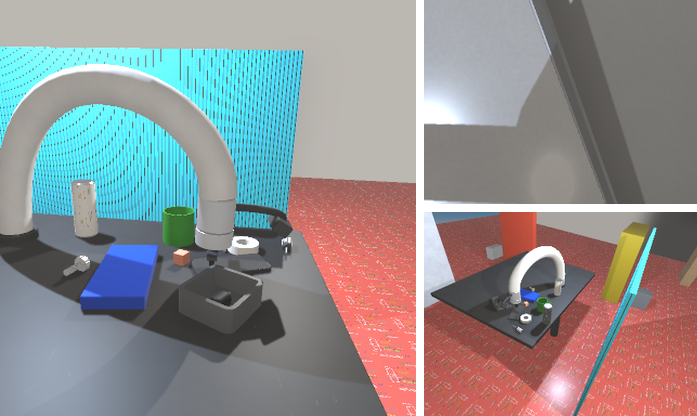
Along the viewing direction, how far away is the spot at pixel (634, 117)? 11.2 cm.
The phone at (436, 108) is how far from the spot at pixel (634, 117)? 4.5 cm.
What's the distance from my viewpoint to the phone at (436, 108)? 10.1 cm.
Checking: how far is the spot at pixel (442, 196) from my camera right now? 11.4 cm.
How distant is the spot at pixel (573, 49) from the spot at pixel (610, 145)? 2.7 cm.
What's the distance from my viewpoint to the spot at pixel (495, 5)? 8.9 cm.
